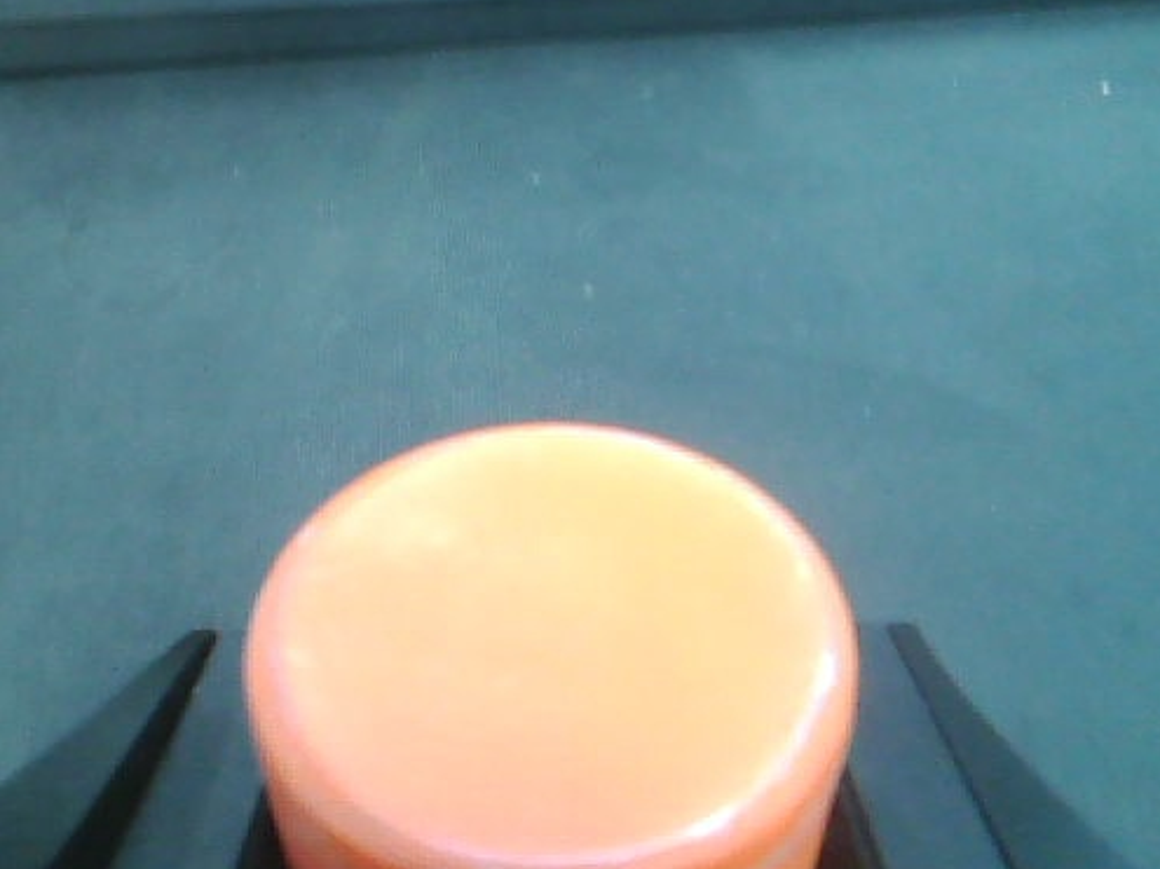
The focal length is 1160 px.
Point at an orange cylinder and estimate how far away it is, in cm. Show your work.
Location: (554, 638)
Edges: (249, 703), (856, 703)
Size in pixels = 856 - 249 = 607 px
Real size ≈ 4.6 cm
Distance from the camera = focal length * real size / size in pixels = 1160 * 4.6 / 607 = 8.8 cm
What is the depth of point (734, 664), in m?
0.089
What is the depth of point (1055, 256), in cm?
69.1
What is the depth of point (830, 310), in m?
0.660
